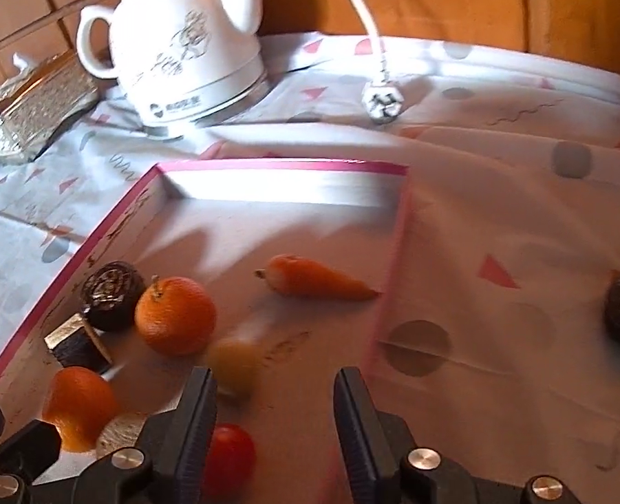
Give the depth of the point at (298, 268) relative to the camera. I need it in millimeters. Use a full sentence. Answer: The point at (298, 268) lies at roughly 210 millimeters from the camera.
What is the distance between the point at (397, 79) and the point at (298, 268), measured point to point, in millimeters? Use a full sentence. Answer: The distance of the point at (397, 79) from the point at (298, 268) is about 276 millimeters.
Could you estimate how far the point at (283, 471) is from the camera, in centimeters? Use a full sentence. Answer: In this image, the depth of the point at (283, 471) is roughly 15.6 centimeters.
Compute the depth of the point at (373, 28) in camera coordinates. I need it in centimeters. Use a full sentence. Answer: Along the camera's viewing axis, the point at (373, 28) is 30.3 centimeters out.
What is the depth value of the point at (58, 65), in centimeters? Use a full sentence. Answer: The point at (58, 65) has a depth from the camera of 49.1 centimeters.
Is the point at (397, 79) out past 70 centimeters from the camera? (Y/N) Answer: N.
